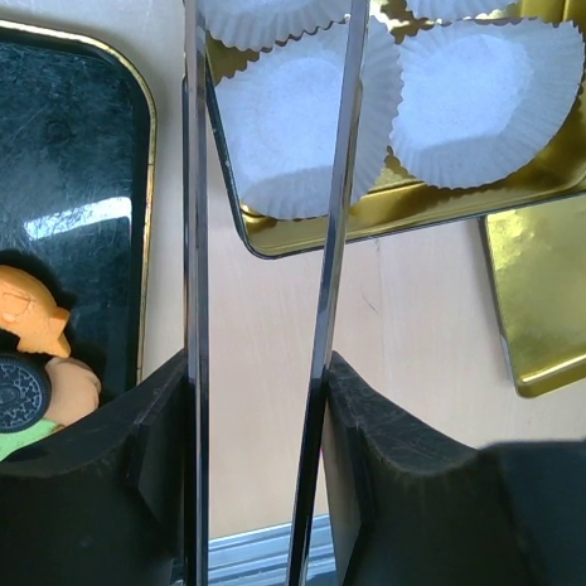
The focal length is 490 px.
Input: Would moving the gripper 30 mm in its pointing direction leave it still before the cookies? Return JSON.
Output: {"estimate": true}
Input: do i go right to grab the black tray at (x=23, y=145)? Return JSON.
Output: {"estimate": false}
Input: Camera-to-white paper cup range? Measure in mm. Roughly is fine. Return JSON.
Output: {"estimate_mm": 231}
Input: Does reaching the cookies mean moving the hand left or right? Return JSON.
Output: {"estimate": "left"}
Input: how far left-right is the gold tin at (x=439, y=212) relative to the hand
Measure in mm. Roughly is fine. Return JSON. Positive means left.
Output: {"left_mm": -81}
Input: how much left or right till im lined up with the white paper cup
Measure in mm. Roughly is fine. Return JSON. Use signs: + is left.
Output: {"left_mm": -5}
